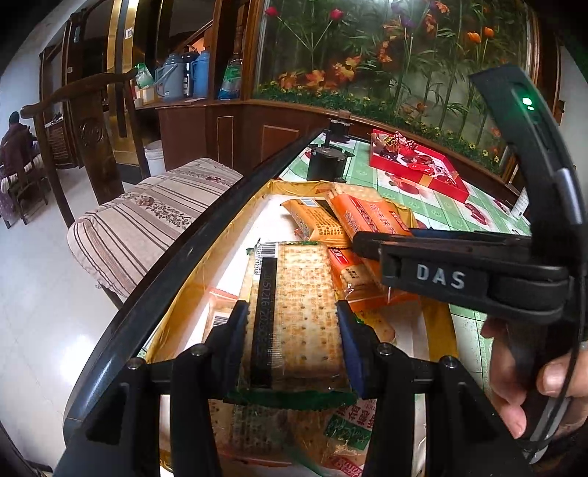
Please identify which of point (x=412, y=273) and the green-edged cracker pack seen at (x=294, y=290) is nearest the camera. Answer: point (x=412, y=273)
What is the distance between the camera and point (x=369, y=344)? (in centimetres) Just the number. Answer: 8.0
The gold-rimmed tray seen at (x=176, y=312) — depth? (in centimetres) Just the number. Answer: 12.9
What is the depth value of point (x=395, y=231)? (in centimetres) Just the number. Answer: 16.3
